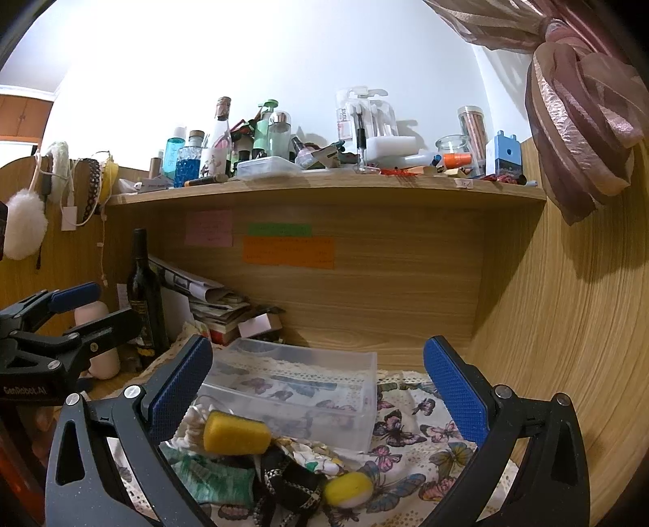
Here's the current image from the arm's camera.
Operator: I want to know how far the spot at (240,191) is from the camera. Use a full sentence.
Robot: The distance from the camera to the spot at (240,191) is 0.305 m.
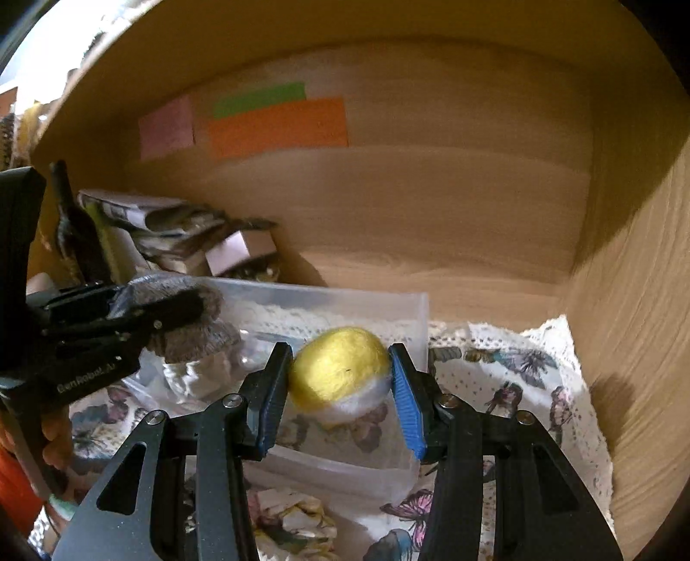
Operator: I want to know how far the spot at (431,173) is from the camera. Use a full sentence.
Robot: The distance from the camera to the spot at (431,173) is 0.274 m.
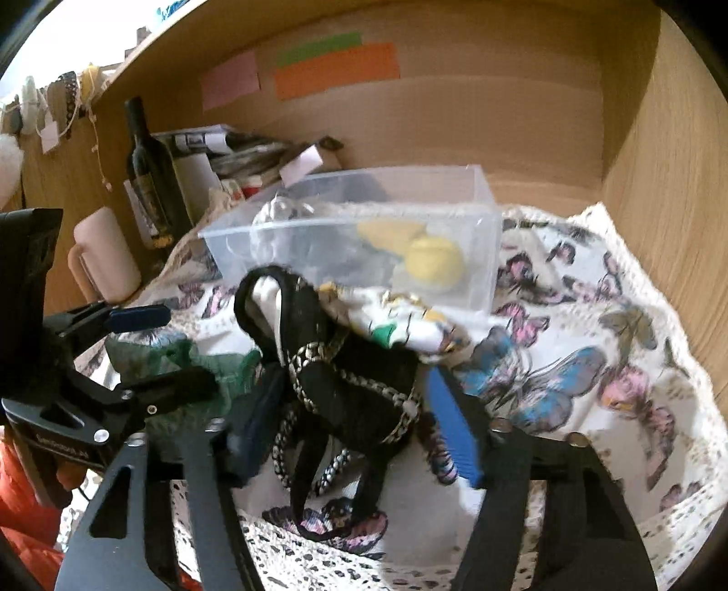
Operator: I want to know how far the spot at (533,265) is from the camera. Use a full sentence.
Robot: The distance from the camera to the spot at (533,265) is 0.230 m.
